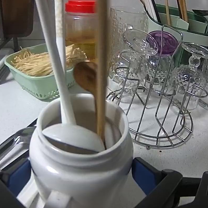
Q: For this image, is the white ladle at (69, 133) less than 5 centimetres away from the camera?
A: no
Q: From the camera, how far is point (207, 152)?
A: about 29.2 centimetres
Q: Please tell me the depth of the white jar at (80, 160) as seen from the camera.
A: about 9.9 centimetres
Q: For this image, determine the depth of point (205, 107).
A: about 39.0 centimetres
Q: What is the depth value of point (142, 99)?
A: about 38.1 centimetres
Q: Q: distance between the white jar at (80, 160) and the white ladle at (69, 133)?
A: about 1.8 centimetres
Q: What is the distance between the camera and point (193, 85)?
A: about 31.8 centimetres
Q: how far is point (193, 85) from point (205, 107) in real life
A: about 10.5 centimetres
